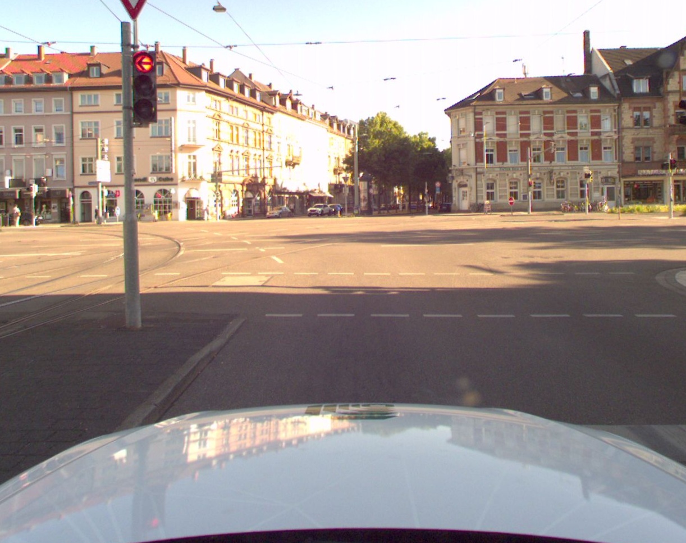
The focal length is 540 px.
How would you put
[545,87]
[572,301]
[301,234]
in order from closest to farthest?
1. [572,301]
2. [301,234]
3. [545,87]

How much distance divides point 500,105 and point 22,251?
4915 cm

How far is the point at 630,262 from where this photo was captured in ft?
40.2

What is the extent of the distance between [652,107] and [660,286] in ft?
185

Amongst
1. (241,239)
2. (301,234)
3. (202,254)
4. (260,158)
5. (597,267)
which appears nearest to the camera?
(597,267)

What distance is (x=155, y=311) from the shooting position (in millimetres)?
7429

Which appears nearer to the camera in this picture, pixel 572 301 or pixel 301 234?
pixel 572 301

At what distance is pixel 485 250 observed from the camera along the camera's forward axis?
1509 cm

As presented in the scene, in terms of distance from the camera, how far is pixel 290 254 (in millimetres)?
14293

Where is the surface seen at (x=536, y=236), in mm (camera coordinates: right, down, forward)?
(6801, -1256, 19201)

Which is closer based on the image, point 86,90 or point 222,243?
point 222,243

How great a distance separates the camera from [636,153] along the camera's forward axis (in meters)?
56.1

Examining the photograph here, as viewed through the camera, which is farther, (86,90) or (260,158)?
(260,158)

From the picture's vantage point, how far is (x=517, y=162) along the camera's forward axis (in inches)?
2233

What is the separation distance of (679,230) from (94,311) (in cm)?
2145

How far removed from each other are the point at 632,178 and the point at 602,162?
11.7 feet

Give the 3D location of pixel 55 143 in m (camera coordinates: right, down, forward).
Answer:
(-30.98, -13.62, 57.28)

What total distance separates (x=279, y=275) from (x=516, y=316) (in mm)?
4865

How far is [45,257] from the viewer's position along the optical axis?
49.2ft

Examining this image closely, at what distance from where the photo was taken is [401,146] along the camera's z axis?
67.0 metres

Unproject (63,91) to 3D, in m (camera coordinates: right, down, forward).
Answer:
(-29.96, -19.06, 56.25)

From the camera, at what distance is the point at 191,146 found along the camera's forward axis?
56.9 m

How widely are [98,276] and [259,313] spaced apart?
205 inches
